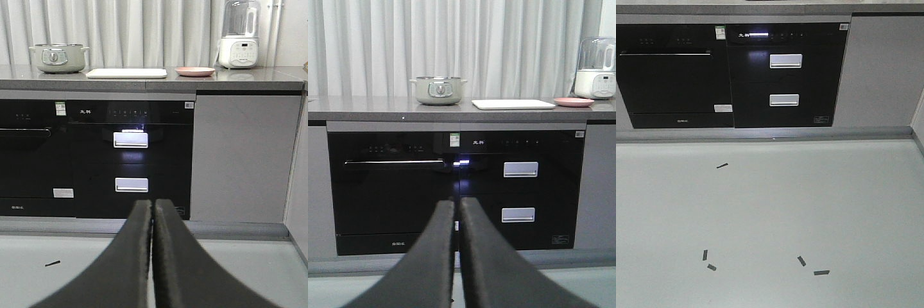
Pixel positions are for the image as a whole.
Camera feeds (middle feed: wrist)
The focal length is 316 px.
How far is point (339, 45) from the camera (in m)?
1.93
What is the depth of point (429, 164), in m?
1.44
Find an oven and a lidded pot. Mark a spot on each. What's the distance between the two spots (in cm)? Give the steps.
Oven: pixel (392, 186), depth ≈ 146.0 cm
Lidded pot: pixel (437, 90), depth ≈ 152.4 cm
Offset across the image ≈ 50.0 cm
Depth offset = 152.4 - 146.0 = 6.4 cm
Straight-line distance = √(offset across the image² + depth offset²) = √(50.0² + 6.4²) = 50.4 cm
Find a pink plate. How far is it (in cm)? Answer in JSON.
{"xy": [574, 102], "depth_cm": 154.7}
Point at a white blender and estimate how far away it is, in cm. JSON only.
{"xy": [596, 67], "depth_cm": 188.7}
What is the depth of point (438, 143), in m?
1.43
